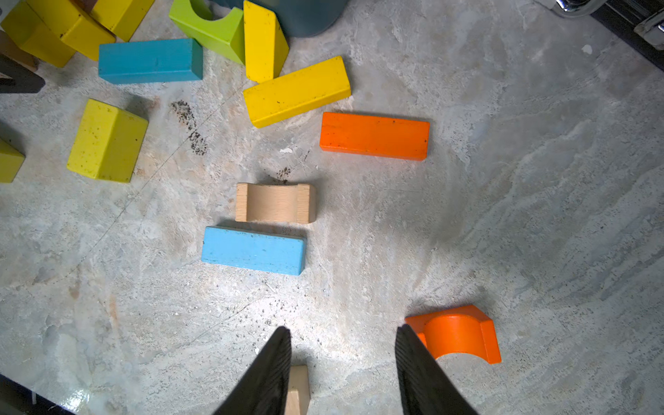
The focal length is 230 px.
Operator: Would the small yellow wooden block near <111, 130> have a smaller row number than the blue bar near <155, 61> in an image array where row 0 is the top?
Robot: No.
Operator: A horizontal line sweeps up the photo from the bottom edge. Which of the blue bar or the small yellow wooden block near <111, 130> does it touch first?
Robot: The small yellow wooden block.
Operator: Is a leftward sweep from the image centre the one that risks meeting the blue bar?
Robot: Yes.
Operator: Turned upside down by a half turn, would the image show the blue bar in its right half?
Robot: Yes.
